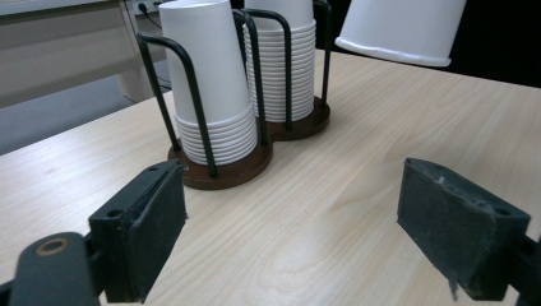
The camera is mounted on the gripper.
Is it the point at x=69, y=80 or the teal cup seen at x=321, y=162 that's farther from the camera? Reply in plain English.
I can't see the teal cup here.
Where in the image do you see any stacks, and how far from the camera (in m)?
x=206, y=77, 0.2 metres
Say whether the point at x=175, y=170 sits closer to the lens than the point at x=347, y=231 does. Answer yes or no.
yes
